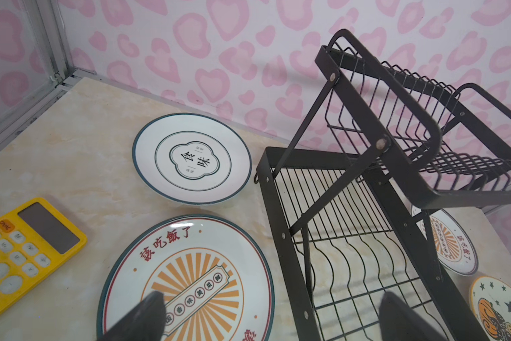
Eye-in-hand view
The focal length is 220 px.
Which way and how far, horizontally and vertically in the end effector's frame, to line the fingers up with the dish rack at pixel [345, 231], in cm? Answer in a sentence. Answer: Shift 15.1 cm right and 19.3 cm down.
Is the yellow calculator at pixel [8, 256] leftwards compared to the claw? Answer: Yes
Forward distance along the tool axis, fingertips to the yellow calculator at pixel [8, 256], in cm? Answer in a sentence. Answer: That'd be 11.7 cm.
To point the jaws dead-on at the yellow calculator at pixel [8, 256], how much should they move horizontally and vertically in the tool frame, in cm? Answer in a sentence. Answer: It's 27.4 cm left and 8.8 cm down.
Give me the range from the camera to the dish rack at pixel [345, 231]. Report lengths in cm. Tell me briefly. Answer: Maybe 43.0 cm.
